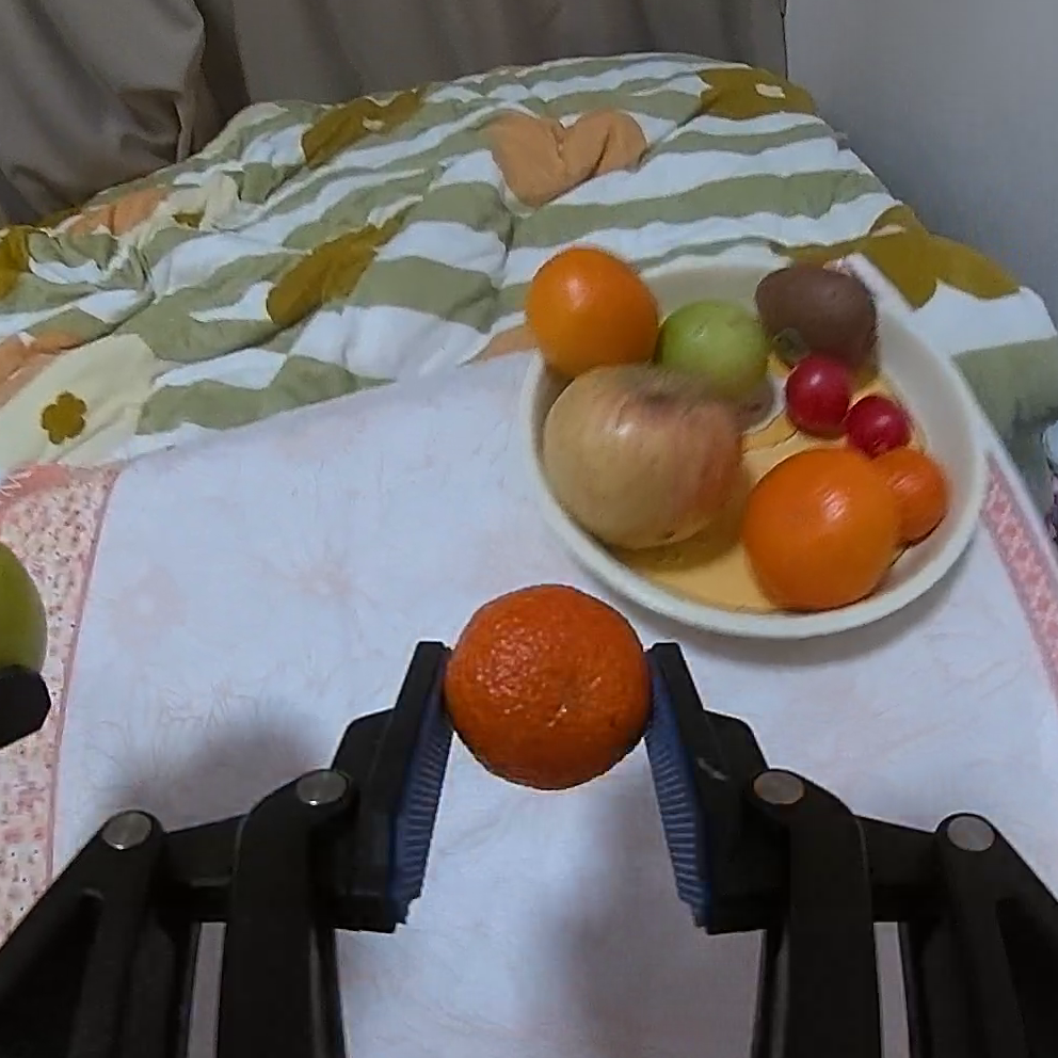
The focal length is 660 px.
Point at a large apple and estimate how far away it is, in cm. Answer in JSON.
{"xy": [642, 454], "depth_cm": 20.7}
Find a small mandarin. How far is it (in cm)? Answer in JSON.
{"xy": [549, 699], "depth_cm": 9.9}
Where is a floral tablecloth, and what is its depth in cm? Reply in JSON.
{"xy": [327, 583], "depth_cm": 27.5}
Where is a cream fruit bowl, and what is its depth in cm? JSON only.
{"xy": [956, 402], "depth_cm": 24.3}
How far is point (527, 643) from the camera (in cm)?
10.4
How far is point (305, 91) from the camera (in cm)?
109.9
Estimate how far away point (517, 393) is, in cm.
32.2
